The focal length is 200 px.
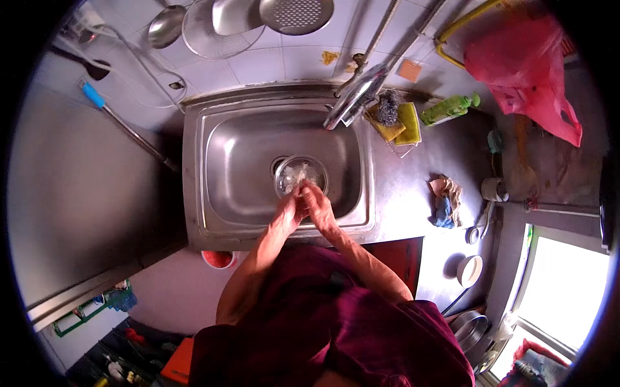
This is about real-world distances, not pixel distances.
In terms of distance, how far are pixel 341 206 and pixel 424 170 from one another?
1.148ft

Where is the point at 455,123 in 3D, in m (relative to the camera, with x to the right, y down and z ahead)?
(0.600, -0.324, 0.627)

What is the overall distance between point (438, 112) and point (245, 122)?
72.1 centimetres

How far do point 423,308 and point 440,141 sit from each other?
2.058 feet

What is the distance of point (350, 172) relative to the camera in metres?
0.715

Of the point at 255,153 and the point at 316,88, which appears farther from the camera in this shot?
the point at 255,153

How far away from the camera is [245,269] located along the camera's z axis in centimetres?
41.5

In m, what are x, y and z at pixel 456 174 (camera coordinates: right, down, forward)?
(0.598, -0.112, 0.662)

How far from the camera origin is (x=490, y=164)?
645mm

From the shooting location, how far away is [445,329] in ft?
0.784

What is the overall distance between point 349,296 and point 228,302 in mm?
253

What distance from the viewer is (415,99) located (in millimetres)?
636

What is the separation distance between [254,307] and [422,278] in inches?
26.80

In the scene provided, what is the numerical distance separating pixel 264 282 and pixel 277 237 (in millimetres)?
118

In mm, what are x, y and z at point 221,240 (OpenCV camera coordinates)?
(-306, 133, 612)

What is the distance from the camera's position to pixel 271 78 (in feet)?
1.788

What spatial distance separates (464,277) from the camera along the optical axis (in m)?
0.655

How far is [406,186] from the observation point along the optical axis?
2.082ft

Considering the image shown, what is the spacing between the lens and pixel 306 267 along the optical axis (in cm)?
43.5
